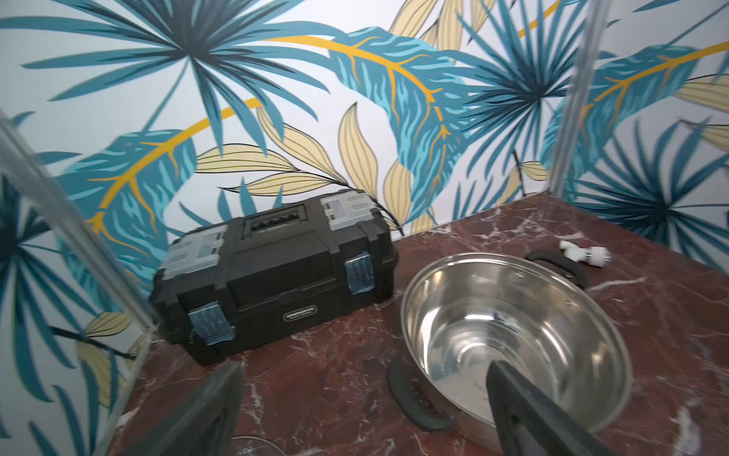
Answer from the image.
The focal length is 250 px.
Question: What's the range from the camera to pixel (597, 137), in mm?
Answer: Looks like 698 mm.

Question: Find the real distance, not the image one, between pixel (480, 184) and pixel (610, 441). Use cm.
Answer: Estimated: 58.2 cm.

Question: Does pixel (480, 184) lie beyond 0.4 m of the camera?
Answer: yes

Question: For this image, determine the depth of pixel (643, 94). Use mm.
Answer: That's 587 mm.

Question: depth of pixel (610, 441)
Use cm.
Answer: It's 31.8 cm away.

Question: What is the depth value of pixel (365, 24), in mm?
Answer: Somewhere near 504 mm.

